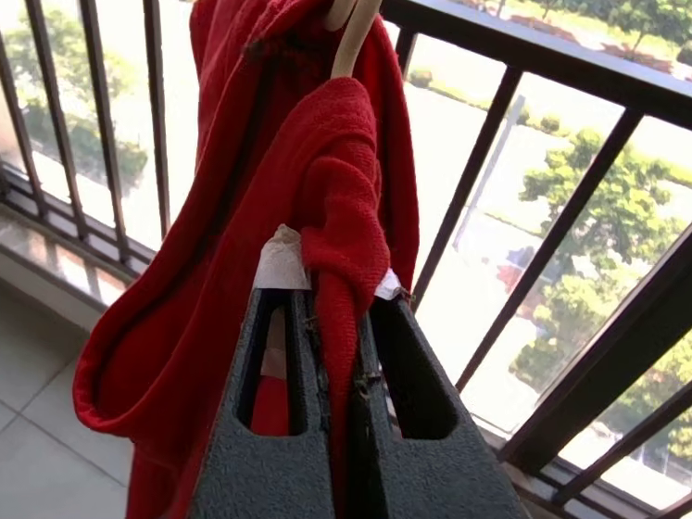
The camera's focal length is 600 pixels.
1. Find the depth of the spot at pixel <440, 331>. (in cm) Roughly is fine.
roughly 105 cm
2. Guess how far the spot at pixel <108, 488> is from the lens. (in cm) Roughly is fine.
roughly 135 cm
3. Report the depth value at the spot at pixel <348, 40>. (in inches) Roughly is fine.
roughly 5 in
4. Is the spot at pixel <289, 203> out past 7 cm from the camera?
yes
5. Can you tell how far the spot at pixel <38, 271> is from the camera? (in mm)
roughly 1418 mm
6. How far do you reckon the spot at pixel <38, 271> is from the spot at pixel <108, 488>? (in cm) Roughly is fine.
roughly 56 cm
